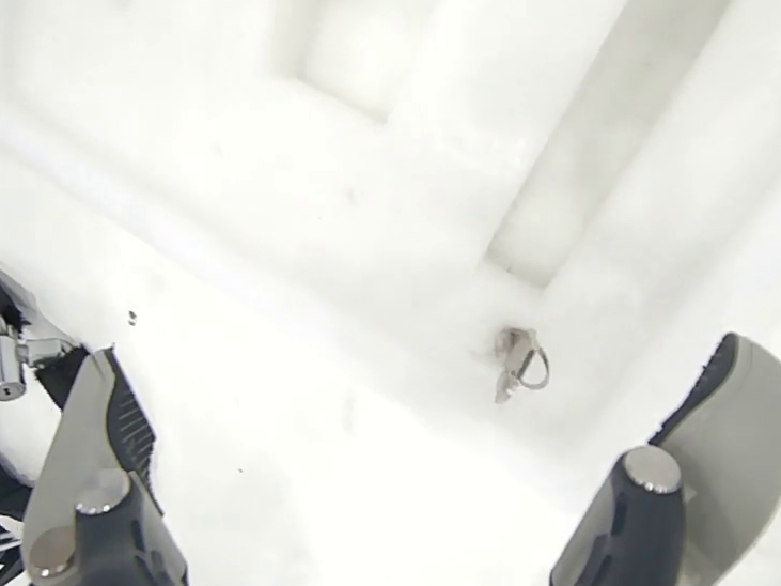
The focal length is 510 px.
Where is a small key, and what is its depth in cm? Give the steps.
Pixel: (517, 360)
Opposite edges: (522, 328), (522, 388)
Apparent span = 388 - 328 = 60 px
Actual span ≈ 2.0 cm
Depth = focal length × actual span / apparent span = 510 × 2.0 / 60 = 17.0 cm
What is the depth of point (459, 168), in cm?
16.3
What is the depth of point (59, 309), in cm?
30.8
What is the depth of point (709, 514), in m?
0.078
